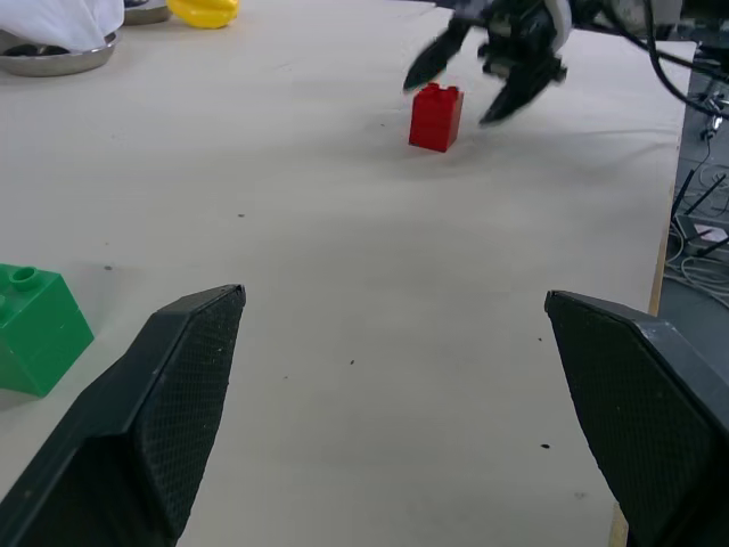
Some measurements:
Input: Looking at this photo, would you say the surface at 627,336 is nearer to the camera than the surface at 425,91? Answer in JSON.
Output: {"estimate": true}
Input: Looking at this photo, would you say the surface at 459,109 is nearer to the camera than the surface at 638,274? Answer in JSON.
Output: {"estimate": false}
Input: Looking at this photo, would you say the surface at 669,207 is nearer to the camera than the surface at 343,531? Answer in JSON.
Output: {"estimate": false}
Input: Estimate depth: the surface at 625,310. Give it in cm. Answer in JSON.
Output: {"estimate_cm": 8.3}
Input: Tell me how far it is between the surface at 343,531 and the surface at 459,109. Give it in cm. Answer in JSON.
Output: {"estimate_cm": 31.7}
